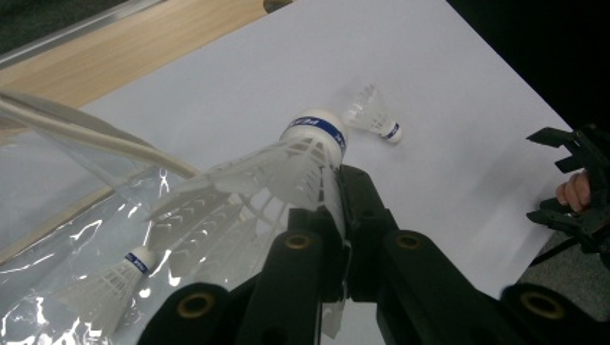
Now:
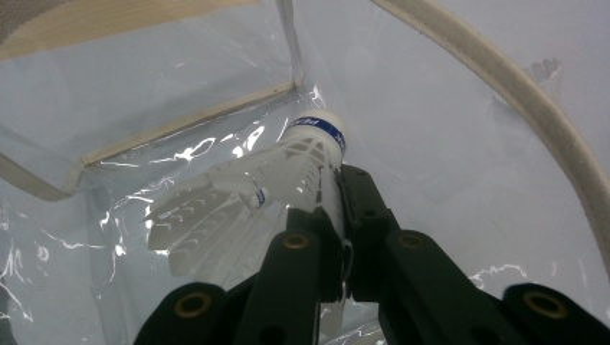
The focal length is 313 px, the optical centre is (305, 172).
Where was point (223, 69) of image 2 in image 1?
[94, 159]
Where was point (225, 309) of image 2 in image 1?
on the gripper
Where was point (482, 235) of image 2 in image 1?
hidden
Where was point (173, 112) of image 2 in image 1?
[53, 210]
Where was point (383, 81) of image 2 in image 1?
[242, 132]
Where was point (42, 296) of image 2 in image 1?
out of view
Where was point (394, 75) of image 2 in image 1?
[252, 124]
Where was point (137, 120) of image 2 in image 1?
[19, 226]
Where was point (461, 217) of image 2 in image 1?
hidden
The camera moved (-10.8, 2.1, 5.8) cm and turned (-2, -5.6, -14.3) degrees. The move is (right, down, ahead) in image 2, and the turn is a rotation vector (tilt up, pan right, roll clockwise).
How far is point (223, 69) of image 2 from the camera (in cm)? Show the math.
Match in image 1: (94, 159)
Lens distortion: small
Corrected for the turn = (94, 159) rotated by (2, 5.6, 14.3) degrees = (145, 104)
Shift in x = 145 - 223 = -78 px
Pixels from centre = 145 - 305 = -160 px
Depth = (focal length × move right - pixels from centre × move ahead) / shift = (313 × (-10.8) - (-160) × 5.8) / (-78) = (-3380.4 - (-928)) / (-78) = -2452.4 / (-78) = 31.4 cm
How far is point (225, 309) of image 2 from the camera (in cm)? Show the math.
Match in image 1: it moves with the camera, so can't triangulate
Estimated depth ≈ 5.7 cm
